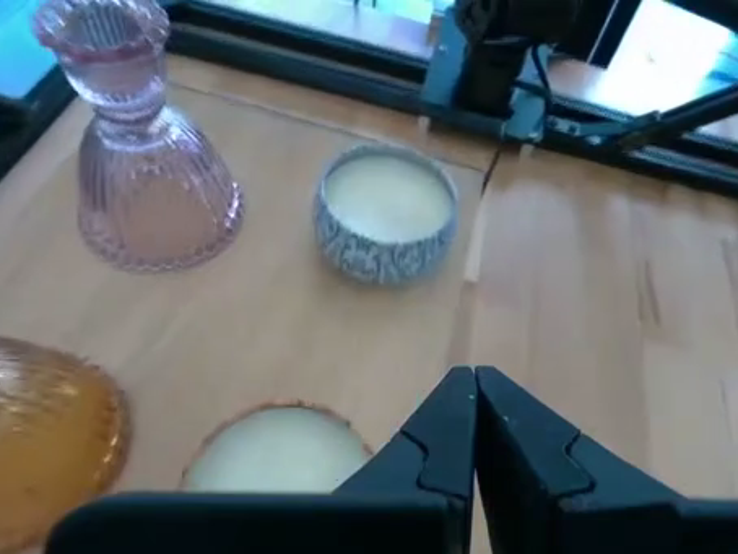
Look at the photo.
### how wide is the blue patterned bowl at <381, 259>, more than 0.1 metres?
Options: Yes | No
No

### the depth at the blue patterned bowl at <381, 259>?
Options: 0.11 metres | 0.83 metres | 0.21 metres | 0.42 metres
0.21 metres

